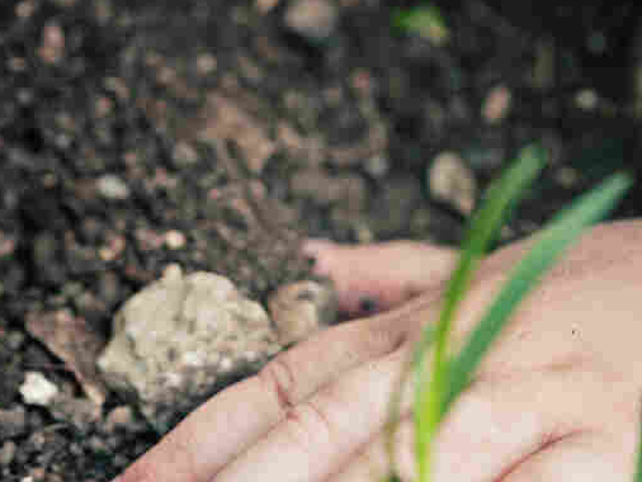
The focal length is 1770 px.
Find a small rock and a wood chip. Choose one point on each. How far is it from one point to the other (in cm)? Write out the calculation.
Small rock: at (185, 341), depth ≈ 31.1 cm
Wood chip: at (71, 348), depth ≈ 31.8 cm
Offset across the image ≈ 2.2 cm
Depth offset = 31.8 - 31.1 = 0.7 cm
Distance = √(offset across the image² + depth offset²) = √(2.2² + 0.7²) = 2.3 cm
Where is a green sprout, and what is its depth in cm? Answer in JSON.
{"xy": [439, 397], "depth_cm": 21.0}
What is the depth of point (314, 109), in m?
0.37
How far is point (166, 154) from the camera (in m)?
0.34
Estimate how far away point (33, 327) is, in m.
0.32
